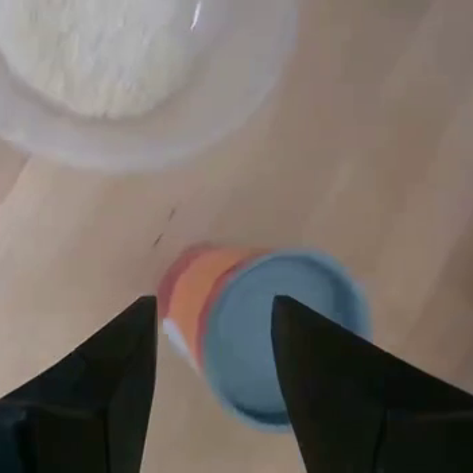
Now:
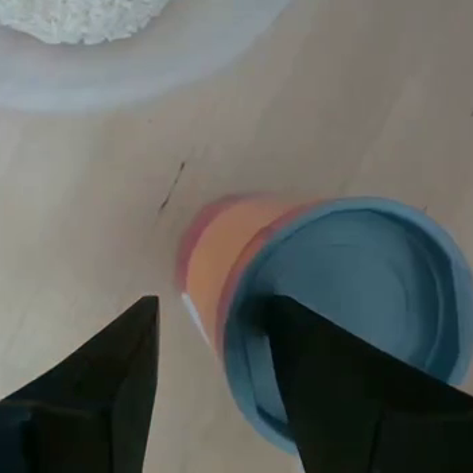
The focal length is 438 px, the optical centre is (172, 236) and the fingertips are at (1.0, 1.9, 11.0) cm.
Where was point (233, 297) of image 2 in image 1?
[209, 319]
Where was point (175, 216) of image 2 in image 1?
[165, 253]
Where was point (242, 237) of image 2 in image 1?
[213, 273]
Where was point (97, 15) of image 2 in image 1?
[118, 98]
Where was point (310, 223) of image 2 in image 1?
[260, 265]
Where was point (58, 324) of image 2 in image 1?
[59, 341]
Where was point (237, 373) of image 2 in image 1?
[216, 377]
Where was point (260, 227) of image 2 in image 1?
[227, 266]
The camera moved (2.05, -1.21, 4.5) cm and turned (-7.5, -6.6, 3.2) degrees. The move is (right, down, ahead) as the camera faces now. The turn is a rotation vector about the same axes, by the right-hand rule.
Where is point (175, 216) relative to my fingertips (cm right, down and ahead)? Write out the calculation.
Same point in image 1: (165, 253)
Lens distortion: small
Corrected for the turn = (165, 253) rotated by (7.5, 6.6, -3.2) degrees = (215, 194)
Disparity in x = 215 - 175 = 40 px
Pixels from centre = 215 - 172 = 43 px
Depth = (focal length * move right - pixels from centre * move ahead) / disparity = (438 * 2.05 - 43 * 4.5) / 40 = (897.9 - 193.5) / 40 = 704.4 / 40 = 17.6 cm
Right of the camera = (x - centre x) * depth / focal length = (175 - 172) * 17.6 / 438 = 0.1 cm
Down from the camera = (y - centre y) * depth / focal length = (216 - 236) * 17.6 / 438 = -0.8 cm
Offset = (right, down, depth) - fingertips = (0.1, -0.8, 17.6) - (1.0, 1.9, 11.0) = (-0.9, -2.7, 6.6) cm
Between the fingers? no
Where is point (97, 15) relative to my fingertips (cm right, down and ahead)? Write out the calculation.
Same point in image 1: (118, 98)
Lens distortion: small
Corrected for the turn = (118, 98) rotated by (7.5, 6.6, -3.2) degrees = (158, 35)
Disparity in x = 158 - 97 = 61 px
Pixels from centre = 158 - 172 = -14 px
Depth = (focal length * move right - pixels from centre * move ahead) / disparity = (438 * 2.05 - (-14) * 4.5) / 61 = (897.9 - (-63)) / 61 = 960.9 / 61 = 15.8 cm
Right of the camera = (x - centre x) * depth / focal length = (97 - 172) * 15.8 / 438 = -2.7 cm
Down from the camera = (y - centre y) * depth / focal length = (15 - 236) * 15.8 / 438 = -8.0 cm
Offset = (right, down, depth) - fingertips = (-2.7, -8.0, 15.8) - (1.0, 1.9, 11.0) = (-3.7, -9.9, 4.8) cm
Between the fingers? no
